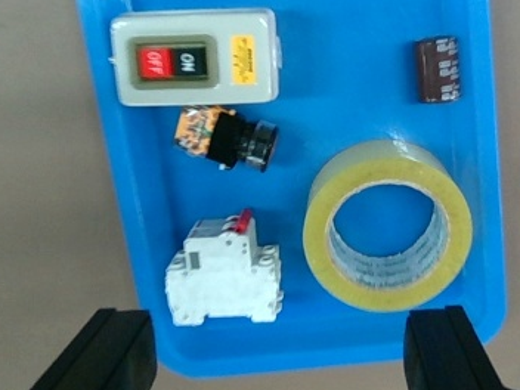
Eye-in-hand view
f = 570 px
I'd like to know the width of the white breaker located at [223, 272].
A) 0.08 m B) 0.04 m
A

depth of the grey switch box located at [194, 58]
A) 1.30 m B) 0.18 m C) 0.68 m D) 0.35 m
D

The white breaker located at [223, 272] is how far from the camera?
A) 0.83 m B) 0.40 m C) 3.51 m D) 1.71 m
B

How far do you reckon the white breaker located at [223, 272] is from the grey switch box located at [194, 58]?
A) 0.09 m B) 0.06 m C) 0.15 m D) 0.26 m
C

